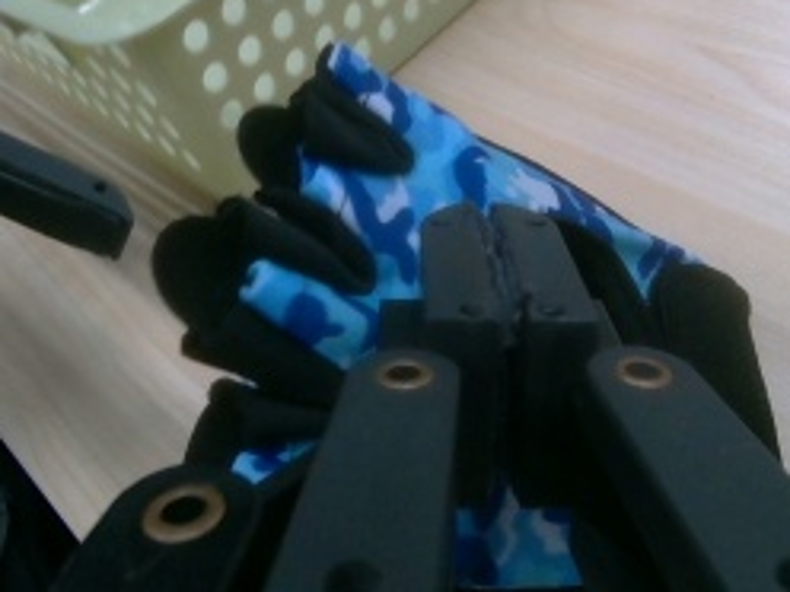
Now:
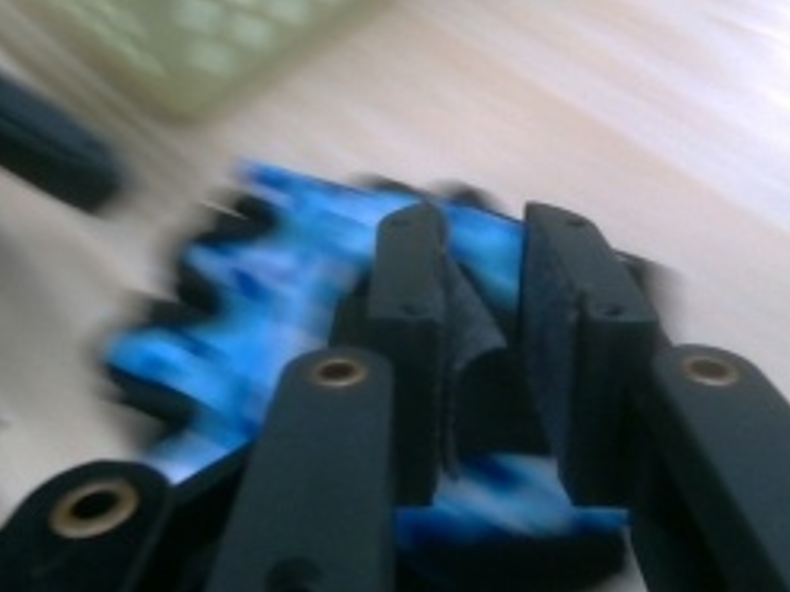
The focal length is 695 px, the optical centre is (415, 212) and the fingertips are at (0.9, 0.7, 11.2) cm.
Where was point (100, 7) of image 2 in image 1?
[143, 119]
